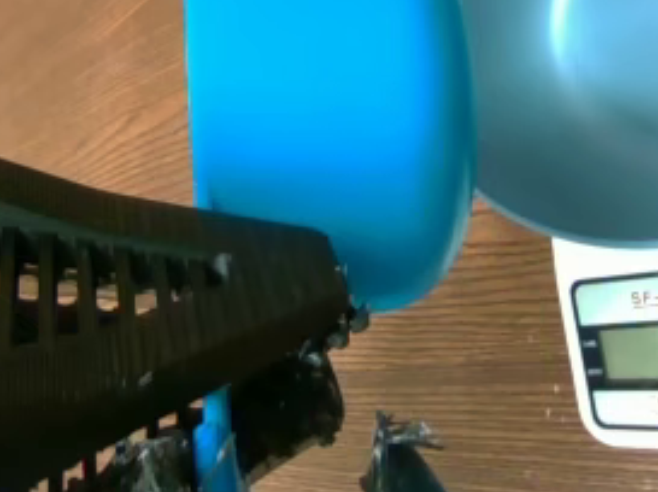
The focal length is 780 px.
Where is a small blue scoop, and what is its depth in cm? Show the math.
Pixel: (326, 56)
Opposite edges: (191, 101), (471, 101)
Apparent size = 471 - 191 = 280 px
Real size: about 4.7 cm
Depth = focal length * real size / apparent size = 780 * 4.7 / 280 = 13.1 cm
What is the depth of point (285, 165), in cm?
12.7
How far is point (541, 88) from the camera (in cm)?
28.7
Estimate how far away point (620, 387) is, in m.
0.287
